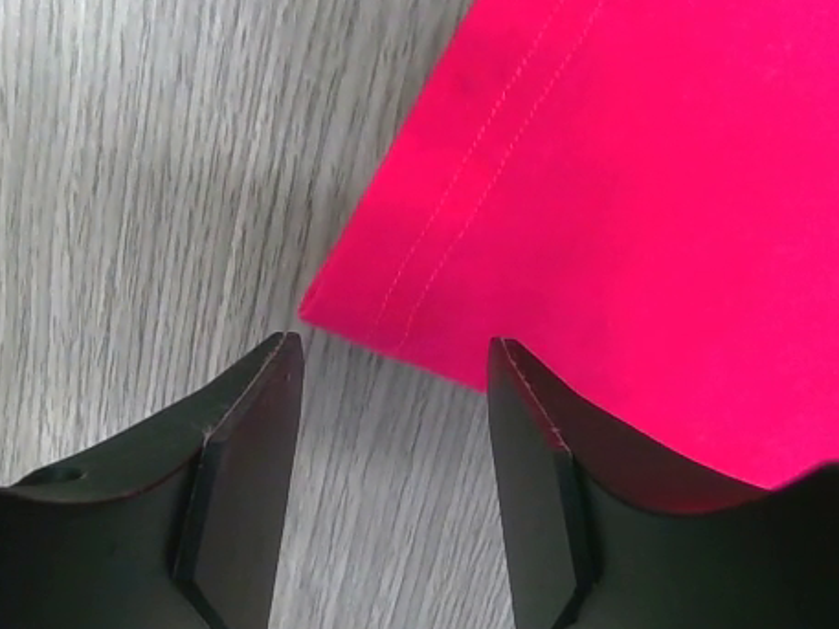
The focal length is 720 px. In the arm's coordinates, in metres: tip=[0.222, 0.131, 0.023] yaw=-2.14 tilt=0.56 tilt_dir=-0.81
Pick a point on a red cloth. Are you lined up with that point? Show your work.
Red cloth: pixel (687, 160)
Going straight down, the gripper lands at: (383, 336)
Gap right in the picture ≈ 0.066 m
Gap up in the picture ≈ 0.038 m
Picture right, in the arm's axes = (cos(yaw), sin(yaw)) = (cos(-2.14), sin(-2.14)) = (-0.539, -0.842)
Picture up, in the arm's axes = (-sin(yaw), cos(yaw)) = (0.842, -0.539)
Move = gap right × picture right + gap up × picture up = 0.066 × (-0.539, -0.842) + 0.038 × (0.842, -0.539) = (-0.004, -0.076) m
Target = tip + move = (0.222, 0.131) + (-0.004, -0.076) = (0.218, 0.055) m
Length of the move = √((-0.004)² + (-0.076)²) = 0.076 m
Lined up (within 0.02 m)? 0.076 ≥ 0.02, so no
